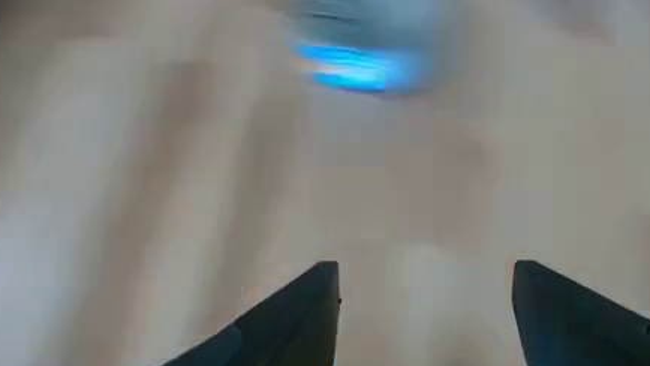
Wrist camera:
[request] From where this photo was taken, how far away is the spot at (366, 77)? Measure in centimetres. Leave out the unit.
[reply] 26.7
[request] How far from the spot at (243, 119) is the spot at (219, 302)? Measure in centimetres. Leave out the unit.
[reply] 10.7
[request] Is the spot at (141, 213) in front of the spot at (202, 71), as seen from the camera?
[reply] Yep.
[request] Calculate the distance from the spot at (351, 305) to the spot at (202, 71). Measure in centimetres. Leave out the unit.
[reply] 17.6
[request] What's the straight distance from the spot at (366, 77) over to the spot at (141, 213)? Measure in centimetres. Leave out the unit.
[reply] 13.7
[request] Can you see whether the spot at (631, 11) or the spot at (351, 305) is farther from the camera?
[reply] spot at (631, 11)
